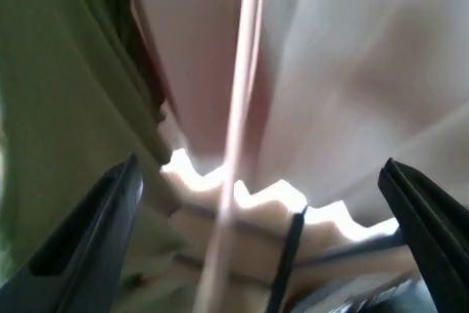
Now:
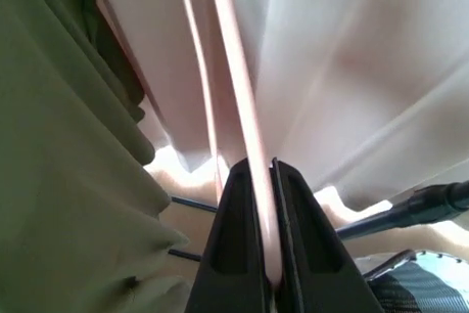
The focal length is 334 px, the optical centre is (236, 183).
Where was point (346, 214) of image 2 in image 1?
[353, 230]
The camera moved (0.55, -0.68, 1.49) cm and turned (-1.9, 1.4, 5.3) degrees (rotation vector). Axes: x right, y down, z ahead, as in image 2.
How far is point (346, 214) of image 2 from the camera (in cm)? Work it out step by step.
Same point in image 1: (353, 230)
Lens distortion: small
Corrected for the turn = (353, 230) rotated by (1.9, -1.4, -5.3) degrees = (347, 208)
Shift in y = 208 - 214 = -6 px, too small to triangulate
Estimated depth ≈ 103.2 cm
